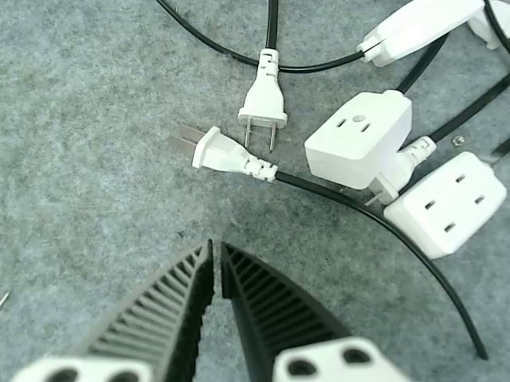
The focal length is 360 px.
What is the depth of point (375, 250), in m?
0.146
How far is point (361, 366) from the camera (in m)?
0.072
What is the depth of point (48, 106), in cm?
15.1
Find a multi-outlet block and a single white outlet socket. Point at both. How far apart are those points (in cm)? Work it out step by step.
Multi-outlet block: at (446, 204), depth ≈ 13.3 cm
Single white outlet socket: at (358, 144), depth ≈ 12.2 cm
Difference across the image ≈ 4.1 cm
Depth difference = 13.3 - 12.2 = 1.1 cm
Total distance = √(difference across the image² + depth difference²) = √(4.1² + 1.1²) = 4.2 cm
